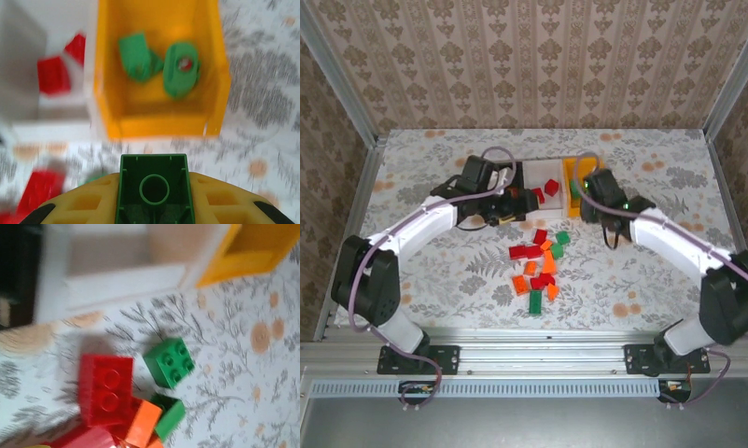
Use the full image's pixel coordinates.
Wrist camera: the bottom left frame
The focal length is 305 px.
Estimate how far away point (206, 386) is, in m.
0.31
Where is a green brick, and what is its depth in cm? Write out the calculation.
Position in the image: (170, 362)
Opposite edges: (150, 374), (189, 353)
Size in pixels = sqrt((189 - 150)**2 + (374 - 353)**2) = 44 px
Actual size ~ 3.7 cm
Distance = focal length * actual size / size in pixels = 305 * 3.7 / 44 = 25.6 cm
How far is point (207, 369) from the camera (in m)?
0.30
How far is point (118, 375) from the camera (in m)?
0.21
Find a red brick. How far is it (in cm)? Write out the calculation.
Position in the image: (107, 389)
Opposite edges: (106, 356), (106, 425)
Size in pixels = 425 - 356 = 69 px
Actual size ~ 4.7 cm
Distance = focal length * actual size / size in pixels = 305 * 4.7 / 69 = 20.8 cm
